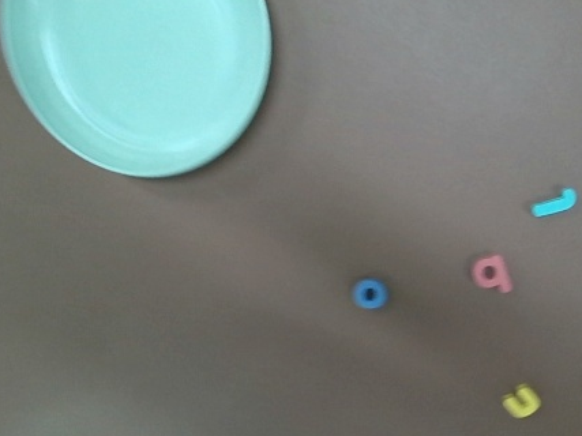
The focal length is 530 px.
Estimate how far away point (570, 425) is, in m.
0.454
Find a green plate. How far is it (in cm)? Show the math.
Position in the image: (135, 26)
Edges: (3, 49), (270, 49)
Span in the image = 270 − 3 = 267 px
Real span ≈ 19.7 cm
Depth = focal length × real span / span in the image = 530 × 19.7 / 267 = 39.1 cm
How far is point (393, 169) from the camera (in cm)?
40.9
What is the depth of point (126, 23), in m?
0.391
